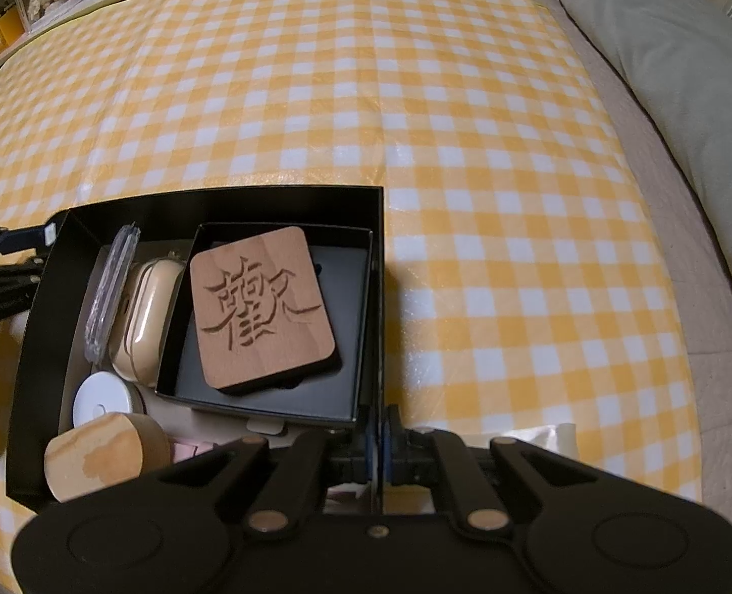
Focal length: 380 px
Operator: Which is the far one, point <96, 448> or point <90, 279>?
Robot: point <90, 279>
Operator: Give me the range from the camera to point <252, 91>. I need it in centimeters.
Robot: 28.6
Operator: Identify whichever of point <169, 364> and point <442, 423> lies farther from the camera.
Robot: point <442, 423>
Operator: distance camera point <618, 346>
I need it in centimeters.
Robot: 21.2
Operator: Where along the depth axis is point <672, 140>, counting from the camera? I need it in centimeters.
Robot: 28.3
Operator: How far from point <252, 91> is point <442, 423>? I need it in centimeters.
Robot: 30.3
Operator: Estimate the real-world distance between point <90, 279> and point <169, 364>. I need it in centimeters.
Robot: 10.0
